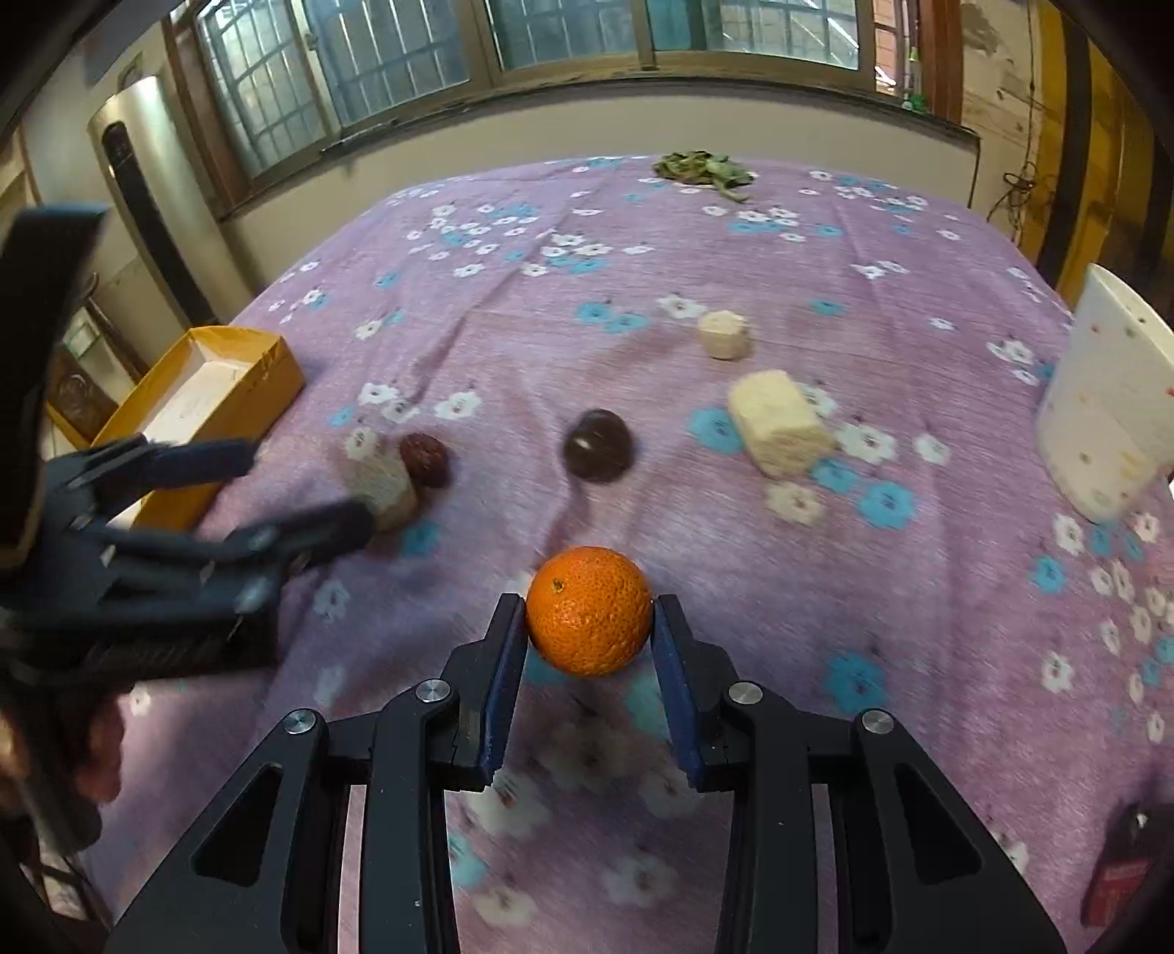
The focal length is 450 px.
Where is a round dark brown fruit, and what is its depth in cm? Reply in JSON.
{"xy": [596, 448], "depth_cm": 16.4}
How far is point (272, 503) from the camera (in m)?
0.20
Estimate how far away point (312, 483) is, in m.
0.20
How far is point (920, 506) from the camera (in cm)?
14.3
